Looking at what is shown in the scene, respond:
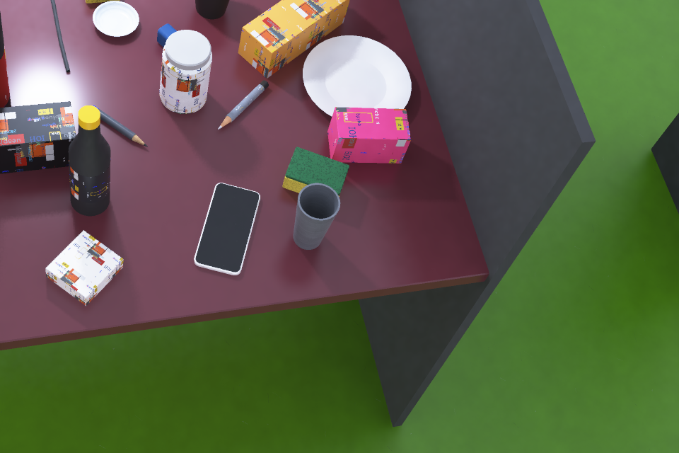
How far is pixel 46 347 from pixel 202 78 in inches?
33.70

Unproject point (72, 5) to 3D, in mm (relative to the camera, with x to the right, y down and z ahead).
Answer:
(-459, -380, 1921)

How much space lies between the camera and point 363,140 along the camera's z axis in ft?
5.94

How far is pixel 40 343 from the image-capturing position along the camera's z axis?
163.8 centimetres

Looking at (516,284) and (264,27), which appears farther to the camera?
(516,284)

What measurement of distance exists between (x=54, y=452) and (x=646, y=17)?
2.00 meters

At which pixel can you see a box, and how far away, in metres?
[368,135], 1.812 metres

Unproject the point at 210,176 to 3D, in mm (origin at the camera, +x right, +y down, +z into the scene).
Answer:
(-208, -80, 1803)

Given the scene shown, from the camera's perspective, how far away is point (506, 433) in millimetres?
2454

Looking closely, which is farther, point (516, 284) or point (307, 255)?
point (516, 284)

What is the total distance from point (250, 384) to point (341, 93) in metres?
0.76

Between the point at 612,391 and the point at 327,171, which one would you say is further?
the point at 612,391

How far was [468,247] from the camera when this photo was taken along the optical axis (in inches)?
71.97

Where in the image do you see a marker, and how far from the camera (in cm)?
(245,103), 187.0 cm

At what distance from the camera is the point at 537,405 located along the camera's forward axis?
250.2 centimetres

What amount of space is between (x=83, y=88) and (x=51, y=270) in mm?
354

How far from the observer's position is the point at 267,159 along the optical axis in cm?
184.0

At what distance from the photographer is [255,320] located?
97.47 inches

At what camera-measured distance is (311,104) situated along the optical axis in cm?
191.2
